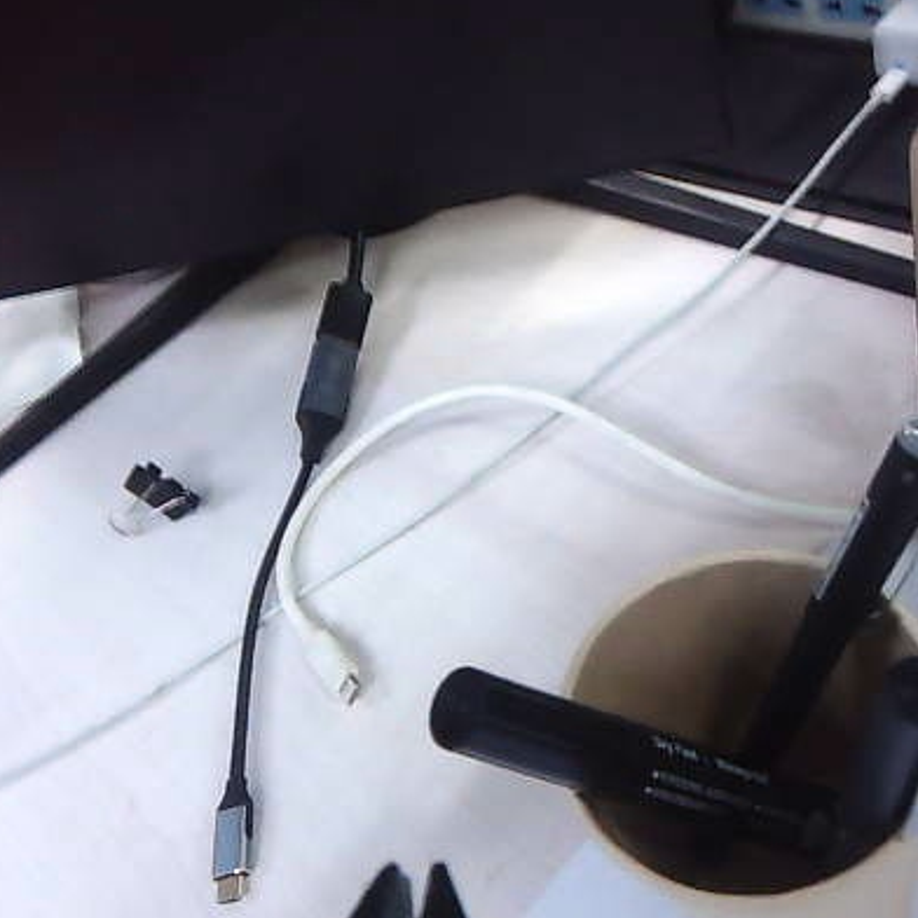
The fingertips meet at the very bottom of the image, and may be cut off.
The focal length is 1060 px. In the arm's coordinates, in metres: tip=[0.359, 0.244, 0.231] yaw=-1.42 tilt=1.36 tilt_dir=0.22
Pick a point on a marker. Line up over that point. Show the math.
Marker: at (640, 752)
Going straight down, the gripper lands: below the picture
Gap right in the picture ≈ 0.003 m
Gap up in the picture ≈ 0.066 m
Picture right, in the arm's axes = (cos(yaw), sin(yaw)) = (cos(-1.42), sin(-1.42)) = (0.150, -0.989)
Picture up, in the arm's axes = (-sin(yaw), cos(yaw)) = (0.989, 0.150)
Move = gap right × picture right + gap up × picture up = 0.003 × (0.150, -0.989) + 0.066 × (0.989, 0.150) = (0.066, 0.007) m
Goal = tip + move = (0.359, 0.244) + (0.066, 0.007) = (0.425, 0.251) m
Distance to move = √(0.066² + 0.007²) = 0.066 m
Lined up to begin with (within 0.02 m)? 0.066 ≥ 0.02, so no
